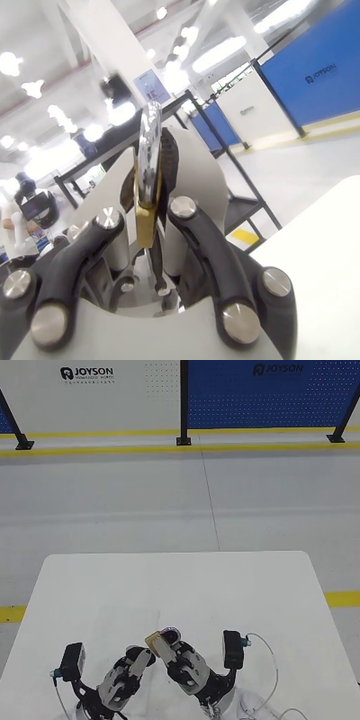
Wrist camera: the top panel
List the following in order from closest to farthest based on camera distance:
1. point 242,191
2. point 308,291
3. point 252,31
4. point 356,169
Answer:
point 308,291 < point 356,169 < point 242,191 < point 252,31

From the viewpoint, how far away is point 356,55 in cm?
206.8

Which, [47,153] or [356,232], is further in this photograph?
[47,153]

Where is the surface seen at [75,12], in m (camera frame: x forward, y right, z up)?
(3.049, -1.409, 2.257)

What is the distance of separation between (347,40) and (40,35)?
14.258 ft

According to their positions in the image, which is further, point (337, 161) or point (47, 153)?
point (47, 153)

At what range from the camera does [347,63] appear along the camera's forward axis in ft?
7.171

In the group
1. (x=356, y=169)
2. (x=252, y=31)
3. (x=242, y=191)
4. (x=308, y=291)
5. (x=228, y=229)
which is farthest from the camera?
(x=252, y=31)

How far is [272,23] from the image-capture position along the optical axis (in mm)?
5720

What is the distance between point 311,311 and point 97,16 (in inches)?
152.13

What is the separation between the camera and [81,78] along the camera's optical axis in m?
5.480

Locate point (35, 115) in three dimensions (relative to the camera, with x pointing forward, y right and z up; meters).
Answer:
(5.537, -3.418, 1.512)

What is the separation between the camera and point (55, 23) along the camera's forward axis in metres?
3.760

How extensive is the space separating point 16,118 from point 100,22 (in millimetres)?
3442

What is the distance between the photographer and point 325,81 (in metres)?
2.461

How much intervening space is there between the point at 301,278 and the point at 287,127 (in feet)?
10.488

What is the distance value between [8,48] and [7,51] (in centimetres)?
5.0

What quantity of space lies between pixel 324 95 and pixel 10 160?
681.8 cm

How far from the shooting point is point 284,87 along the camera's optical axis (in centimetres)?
290.6

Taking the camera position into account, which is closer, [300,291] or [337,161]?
[300,291]

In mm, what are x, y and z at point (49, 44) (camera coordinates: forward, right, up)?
(4129, -2358, 2448)

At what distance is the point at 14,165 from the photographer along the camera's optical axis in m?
6.079

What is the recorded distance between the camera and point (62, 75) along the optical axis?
5103mm
